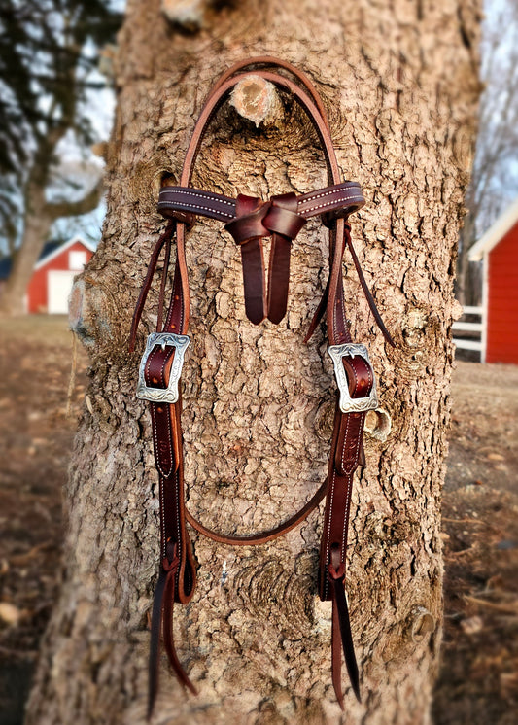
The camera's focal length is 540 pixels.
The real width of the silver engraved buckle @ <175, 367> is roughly 1.3 inches.
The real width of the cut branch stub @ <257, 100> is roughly 1.7 inches.
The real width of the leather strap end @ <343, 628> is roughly 0.5 inches.
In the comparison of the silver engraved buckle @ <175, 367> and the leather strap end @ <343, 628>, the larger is the leather strap end.
